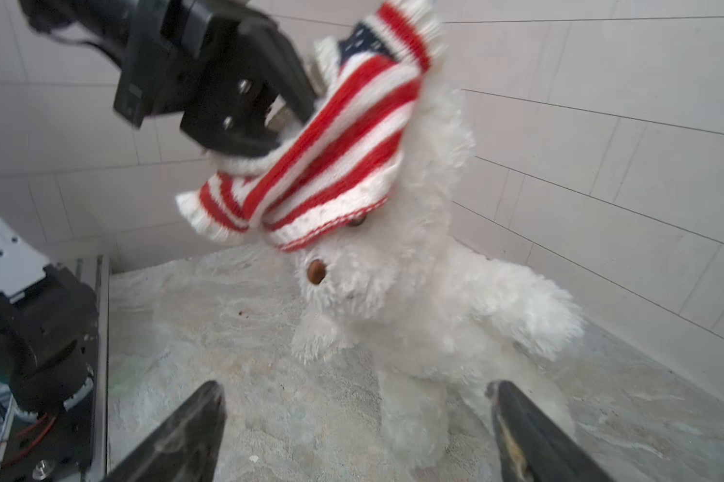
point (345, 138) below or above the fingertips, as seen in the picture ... above
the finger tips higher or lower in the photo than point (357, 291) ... lower
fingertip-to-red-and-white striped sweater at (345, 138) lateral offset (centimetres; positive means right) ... -0.1
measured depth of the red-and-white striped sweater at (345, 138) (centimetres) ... 16.4
